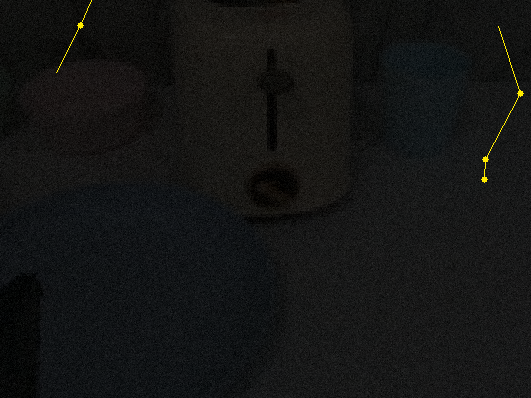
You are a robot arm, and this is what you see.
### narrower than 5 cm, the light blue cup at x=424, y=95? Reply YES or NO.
NO.

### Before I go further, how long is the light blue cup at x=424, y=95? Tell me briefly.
About 10.4 cm, I think.

